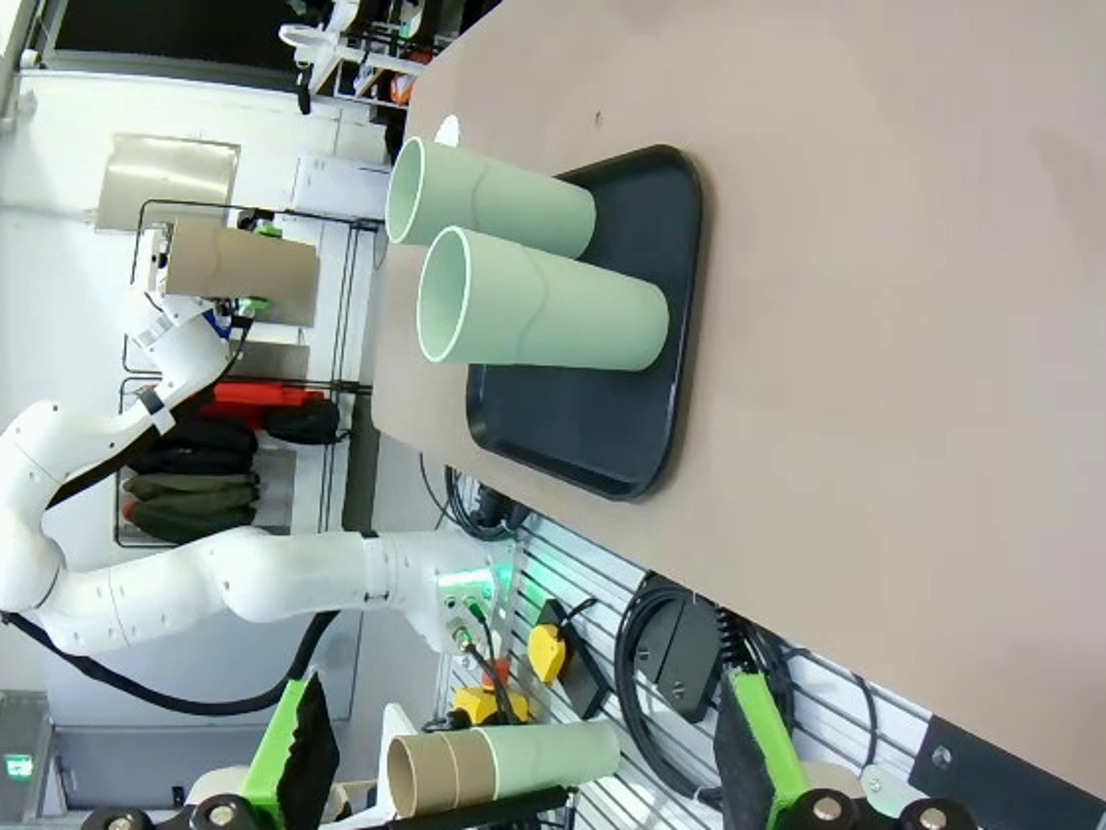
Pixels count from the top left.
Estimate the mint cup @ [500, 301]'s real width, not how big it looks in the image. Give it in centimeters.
approx. 7.3 centimeters
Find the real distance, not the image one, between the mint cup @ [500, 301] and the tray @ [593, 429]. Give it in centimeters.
approx. 18.2 centimeters
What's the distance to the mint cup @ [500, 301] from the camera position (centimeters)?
approx. 41.5 centimeters
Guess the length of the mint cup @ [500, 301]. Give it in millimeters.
approx. 173 millimeters
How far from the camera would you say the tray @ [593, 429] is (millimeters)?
approx. 569 millimeters
